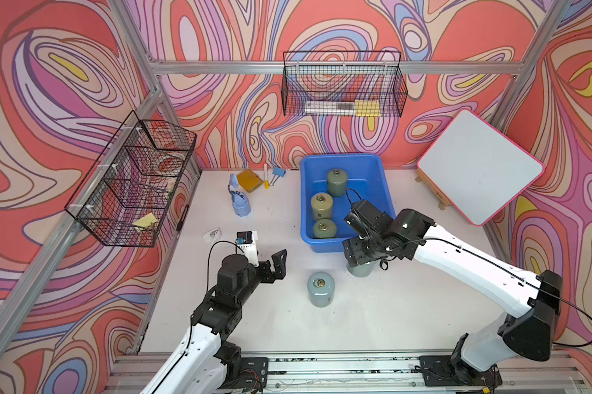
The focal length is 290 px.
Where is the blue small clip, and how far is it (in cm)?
(278, 172), 121.8 cm
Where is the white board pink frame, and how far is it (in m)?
(475, 176), 0.988 m
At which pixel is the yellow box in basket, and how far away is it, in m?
(363, 107), 0.836 m
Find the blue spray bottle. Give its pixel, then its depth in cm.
(240, 204), 102.3 cm
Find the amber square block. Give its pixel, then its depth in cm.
(250, 180), 116.8 cm
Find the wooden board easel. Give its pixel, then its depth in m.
(443, 200), 1.067 m
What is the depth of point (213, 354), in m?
0.556
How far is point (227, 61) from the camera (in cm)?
90.8
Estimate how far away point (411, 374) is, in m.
0.761
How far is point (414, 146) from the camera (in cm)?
117.4
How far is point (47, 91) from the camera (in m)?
0.583
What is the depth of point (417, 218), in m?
0.523
